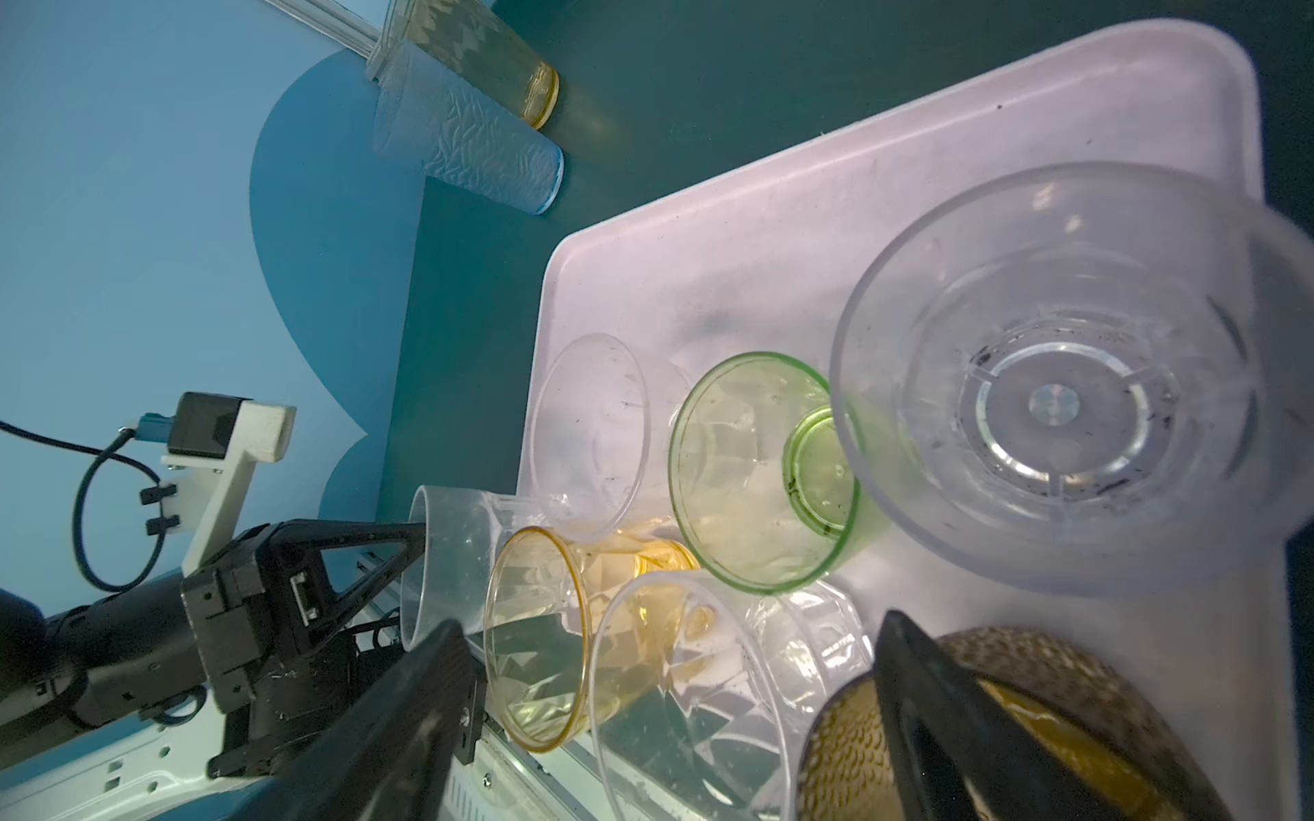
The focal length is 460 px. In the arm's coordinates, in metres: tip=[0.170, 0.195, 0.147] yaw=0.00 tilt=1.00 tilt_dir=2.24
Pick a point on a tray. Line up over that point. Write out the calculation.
Tray: pixel (727, 269)
Spot straight below the gripper: (803, 594)
Error right in the image: about -0.071 m
Error up in the image: about 0.151 m
Image right, in the arm's axes = (cos(yaw), sin(yaw)) = (cos(0.00), sin(0.00)) = (1.000, 0.000)
Image up, in the arm's axes = (-sin(yaw), cos(yaw)) = (0.000, 1.000)
Move = error right * image right + error up * image up = -0.071 * (1.000, 0.000) + 0.151 * (0.000, 1.000) = (-0.071, 0.151) m
New position = tip + move = (0.170, 0.195) + (-0.071, 0.151) = (0.099, 0.346) m
Length of the move = sqrt((-0.071)^2 + 0.151^2) = 0.167 m
Lined up already (within 0.02 m)? 0.167 >= 0.02, so no
